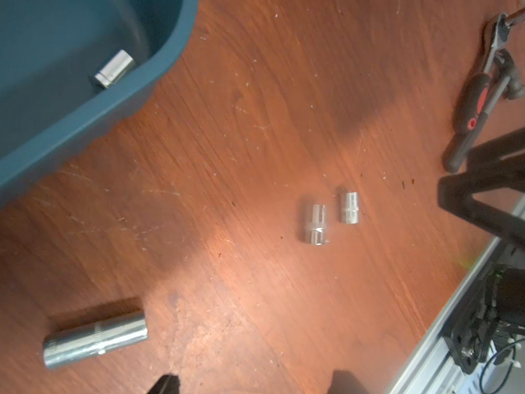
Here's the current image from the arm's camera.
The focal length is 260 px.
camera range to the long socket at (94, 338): 14 cm
